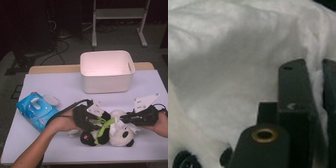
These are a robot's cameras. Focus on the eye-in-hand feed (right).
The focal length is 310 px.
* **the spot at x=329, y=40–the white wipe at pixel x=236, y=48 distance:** 3 cm
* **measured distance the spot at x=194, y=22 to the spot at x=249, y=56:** 2 cm
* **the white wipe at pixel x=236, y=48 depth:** 11 cm
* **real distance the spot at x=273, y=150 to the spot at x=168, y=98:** 8 cm
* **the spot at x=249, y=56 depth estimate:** 11 cm
